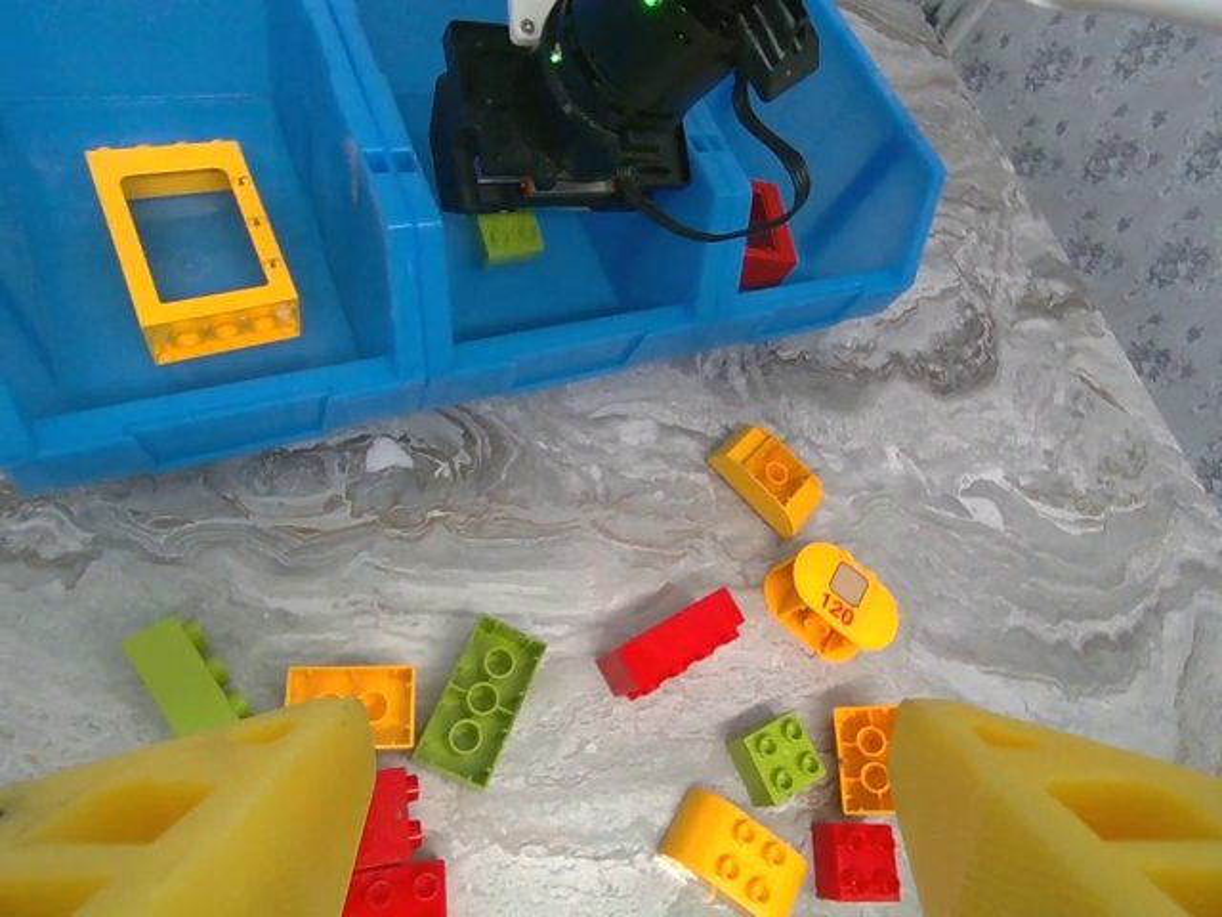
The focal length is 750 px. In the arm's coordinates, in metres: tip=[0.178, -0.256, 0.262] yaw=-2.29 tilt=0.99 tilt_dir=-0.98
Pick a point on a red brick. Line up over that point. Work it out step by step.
Red brick: pixel (669, 642)
Going straight down, the gripper lands at: (417, 819)
Gap right in the image: about 0.101 m
Gap up in the image: about 0.073 m
Image right, in the arm's axes = (cos(yaw), sin(yaw)) = (cos(-2.29), sin(-2.29)) = (-0.659, -0.752)
Image up, in the arm's axes = (-sin(yaw), cos(yaw)) = (0.752, -0.659)
Move = gap right * image right + gap up * image up = 0.101 * (-0.659, -0.752) + 0.073 * (0.752, -0.659) = (-0.012, -0.124) m
New position = tip + move = (0.178, -0.256) + (-0.012, -0.124) = (0.166, -0.380) m
Length of the move = sqrt((-0.012)^2 + (-0.124)^2) = 0.125 m
Lined up already (within 0.02 m)? 0.125 >= 0.02, so no
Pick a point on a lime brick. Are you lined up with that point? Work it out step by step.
Lime brick: pixel (482, 700)
Going straight down, the gripper lands at: (417, 819)
Gap right in the image: about 0.023 m
Gap up in the image: about 0.047 m
Image right, in the arm's axes = (cos(yaw), sin(yaw)) = (cos(-2.29), sin(-2.29)) = (-0.659, -0.752)
Image up, in the arm's axes = (-sin(yaw), cos(yaw)) = (0.752, -0.659)
Move = gap right * image right + gap up * image up = 0.023 * (-0.659, -0.752) + 0.047 * (0.752, -0.659) = (0.020, -0.048) m
New position = tip + move = (0.178, -0.256) + (0.020, -0.048) = (0.198, -0.304) m
Length of the move = sqrt(0.020^2 + (-0.048)^2) = 0.052 m
Lined up (within 0.02 m)? 0.052 >= 0.02, so no
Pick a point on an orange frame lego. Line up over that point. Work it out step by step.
Orange frame lego: pixel (191, 251)
Going straight down, the gripper lands at: (417, 819)
Gap right in the image: about -0.137 m
Gap up in the image: about 0.249 m
Image right, in the arm's axes = (cos(yaw), sin(yaw)) = (cos(-2.29), sin(-2.29)) = (-0.659, -0.752)
Image up, in the arm's axes = (-sin(yaw), cos(yaw)) = (0.752, -0.659)
Move = gap right * image right + gap up * image up = -0.137 * (-0.659, -0.752) + 0.249 * (0.752, -0.659) = (0.278, -0.061) m
New position = tip + move = (0.178, -0.256) + (0.278, -0.061) = (0.456, -0.317) m
Length of the move = sqrt(0.278^2 + (-0.061)^2) = 0.285 m
Lined up already (within 0.02 m)? 0.285 >= 0.02, so no
